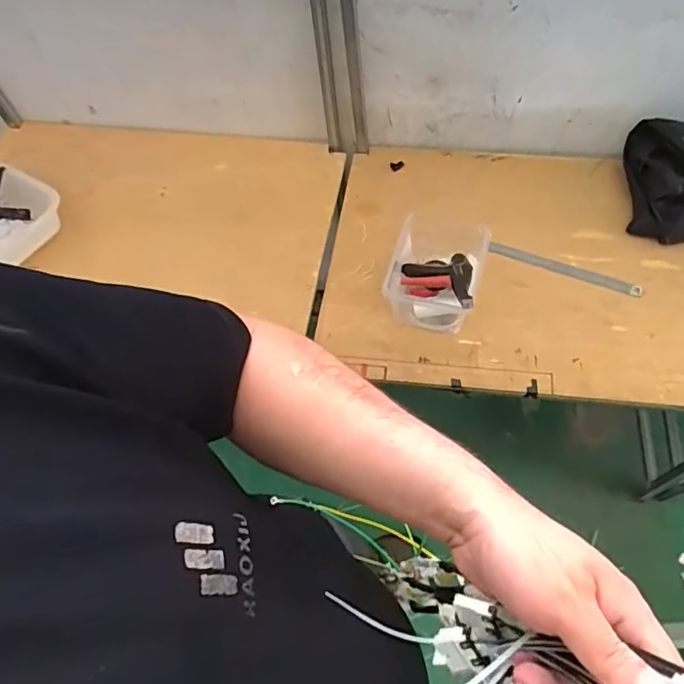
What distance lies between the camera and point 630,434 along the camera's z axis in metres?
1.46

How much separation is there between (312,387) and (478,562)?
15.8cm

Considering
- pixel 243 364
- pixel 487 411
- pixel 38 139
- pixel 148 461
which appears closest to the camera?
pixel 148 461

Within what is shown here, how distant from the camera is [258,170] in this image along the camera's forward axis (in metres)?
1.13

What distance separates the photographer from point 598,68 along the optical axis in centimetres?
96.0

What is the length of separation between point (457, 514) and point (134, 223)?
3.590 feet

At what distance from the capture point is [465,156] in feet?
3.78

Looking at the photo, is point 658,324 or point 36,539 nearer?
point 36,539

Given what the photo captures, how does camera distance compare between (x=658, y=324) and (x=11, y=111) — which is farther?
(x=11, y=111)

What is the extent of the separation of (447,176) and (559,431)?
2.837ft

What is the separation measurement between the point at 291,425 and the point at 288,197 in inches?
34.03

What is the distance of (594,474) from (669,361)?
738mm

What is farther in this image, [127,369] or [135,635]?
[127,369]

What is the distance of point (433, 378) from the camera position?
0.91m

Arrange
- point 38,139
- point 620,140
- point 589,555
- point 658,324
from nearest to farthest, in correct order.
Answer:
point 589,555 → point 658,324 → point 620,140 → point 38,139

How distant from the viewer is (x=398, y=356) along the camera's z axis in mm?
934

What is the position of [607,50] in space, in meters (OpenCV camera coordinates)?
(0.531, -0.585, 0.924)

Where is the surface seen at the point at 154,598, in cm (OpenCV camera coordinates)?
(-7.3, 10.1, 22.2)

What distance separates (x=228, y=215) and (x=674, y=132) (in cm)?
94.4

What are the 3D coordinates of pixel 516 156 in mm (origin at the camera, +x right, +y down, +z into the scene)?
(417, -446, 1151)

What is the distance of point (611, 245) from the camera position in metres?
0.99

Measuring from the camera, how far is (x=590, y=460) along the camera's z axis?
150.3cm

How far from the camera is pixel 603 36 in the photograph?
0.90m
